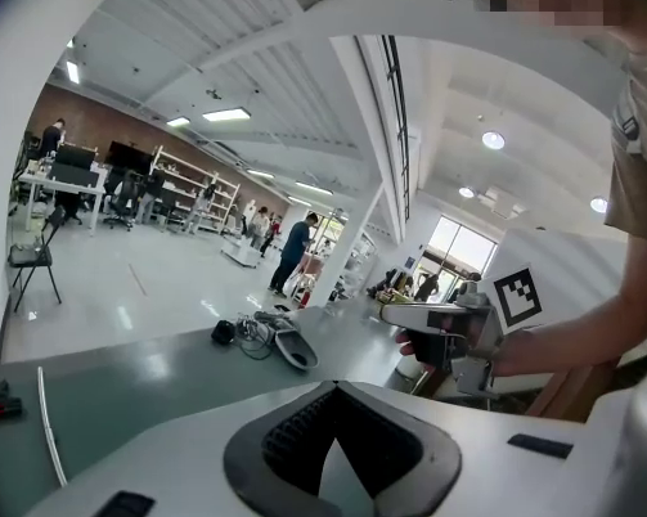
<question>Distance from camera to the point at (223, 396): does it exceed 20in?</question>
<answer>yes</answer>
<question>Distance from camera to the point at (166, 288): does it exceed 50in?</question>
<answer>yes</answer>
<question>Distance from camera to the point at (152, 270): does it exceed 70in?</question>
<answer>yes</answer>
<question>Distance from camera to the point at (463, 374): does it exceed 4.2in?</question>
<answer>yes</answer>
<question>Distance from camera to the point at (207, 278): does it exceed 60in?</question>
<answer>yes</answer>
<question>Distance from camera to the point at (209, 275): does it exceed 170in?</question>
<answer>no</answer>
